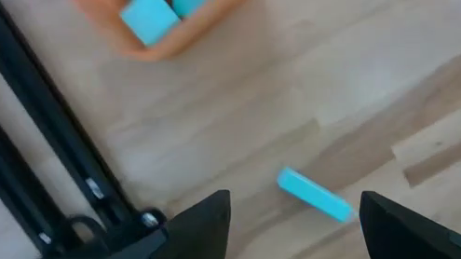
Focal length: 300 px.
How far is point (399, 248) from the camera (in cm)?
8.2
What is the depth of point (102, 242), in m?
0.23
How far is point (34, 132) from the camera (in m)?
0.24
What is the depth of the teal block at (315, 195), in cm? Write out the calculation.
Actual span ≈ 1.9 cm
Edge pixels: (310, 205), (321, 185)
Apparent span = √((321 - 310)² + (205 - 185)²) = 23 px
Distance from the camera = focal length · actual span / apparent span = 300 · 1.9 / 23 = 24.8 cm
